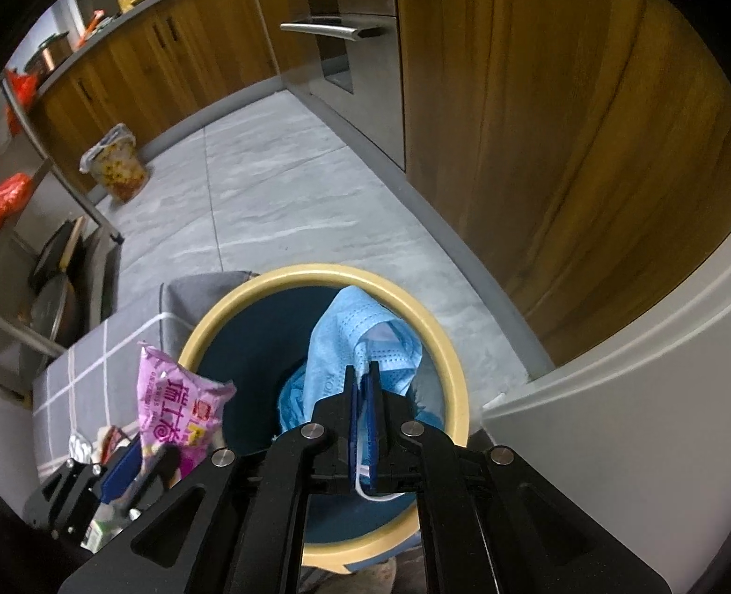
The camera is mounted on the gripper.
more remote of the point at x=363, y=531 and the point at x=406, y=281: the point at x=406, y=281
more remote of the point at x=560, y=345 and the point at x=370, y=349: the point at x=560, y=345
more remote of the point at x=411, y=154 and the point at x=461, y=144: the point at x=411, y=154
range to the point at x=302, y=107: 97 cm
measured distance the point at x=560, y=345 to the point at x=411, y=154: 39 cm
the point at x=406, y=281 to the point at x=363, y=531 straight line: 44 cm
